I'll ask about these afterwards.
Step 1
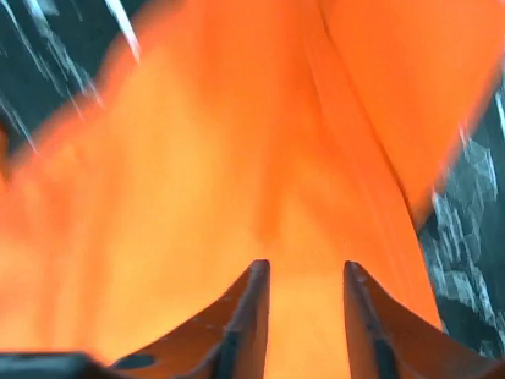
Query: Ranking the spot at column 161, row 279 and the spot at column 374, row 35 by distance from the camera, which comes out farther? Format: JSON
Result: {"value": "spot at column 161, row 279"}
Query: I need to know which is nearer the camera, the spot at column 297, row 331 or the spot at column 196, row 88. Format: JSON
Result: {"value": "spot at column 196, row 88"}
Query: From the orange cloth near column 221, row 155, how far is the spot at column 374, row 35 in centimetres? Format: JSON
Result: {"value_cm": 9.8}
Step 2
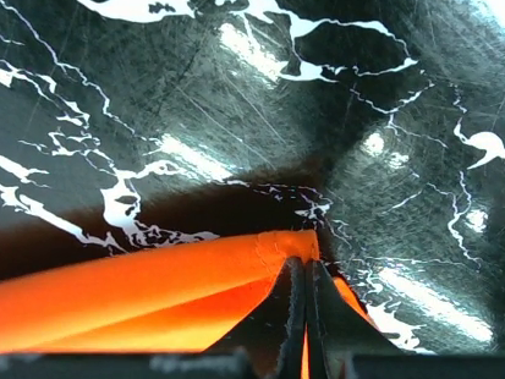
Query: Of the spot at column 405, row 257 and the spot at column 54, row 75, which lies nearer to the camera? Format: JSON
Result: {"value": "spot at column 54, row 75"}
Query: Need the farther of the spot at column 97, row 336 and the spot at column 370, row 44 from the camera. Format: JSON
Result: {"value": "spot at column 97, row 336"}
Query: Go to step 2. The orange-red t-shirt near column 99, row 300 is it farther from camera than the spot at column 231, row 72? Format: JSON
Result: {"value": true}
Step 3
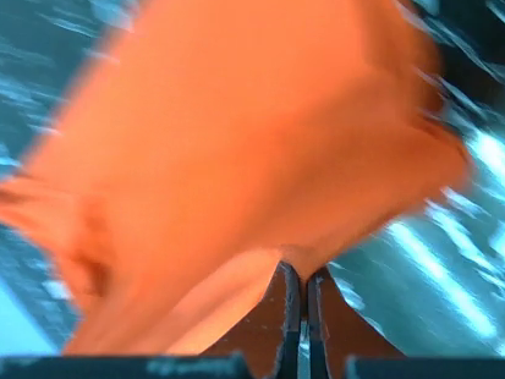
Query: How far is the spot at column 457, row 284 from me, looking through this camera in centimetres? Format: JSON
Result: {"value_cm": 26.4}
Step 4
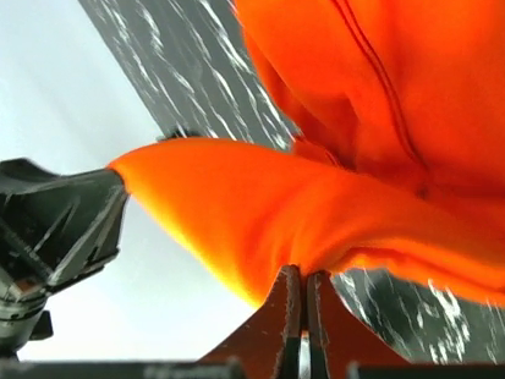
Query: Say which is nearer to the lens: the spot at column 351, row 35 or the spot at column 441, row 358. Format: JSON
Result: {"value": "spot at column 351, row 35"}
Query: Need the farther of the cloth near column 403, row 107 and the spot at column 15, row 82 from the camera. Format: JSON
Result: {"value": "spot at column 15, row 82"}
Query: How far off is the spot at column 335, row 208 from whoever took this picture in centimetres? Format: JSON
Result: {"value_cm": 17.7}
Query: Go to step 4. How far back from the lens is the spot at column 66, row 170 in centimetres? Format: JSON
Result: {"value_cm": 77.6}
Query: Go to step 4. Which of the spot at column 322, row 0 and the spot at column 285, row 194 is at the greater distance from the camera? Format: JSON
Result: {"value": "spot at column 322, row 0"}
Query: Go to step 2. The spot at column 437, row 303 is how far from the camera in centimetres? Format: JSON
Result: {"value_cm": 18.3}
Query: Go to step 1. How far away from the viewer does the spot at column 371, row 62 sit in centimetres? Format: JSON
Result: {"value_cm": 22.8}
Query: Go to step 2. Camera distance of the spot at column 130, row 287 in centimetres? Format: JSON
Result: {"value_cm": 17.2}
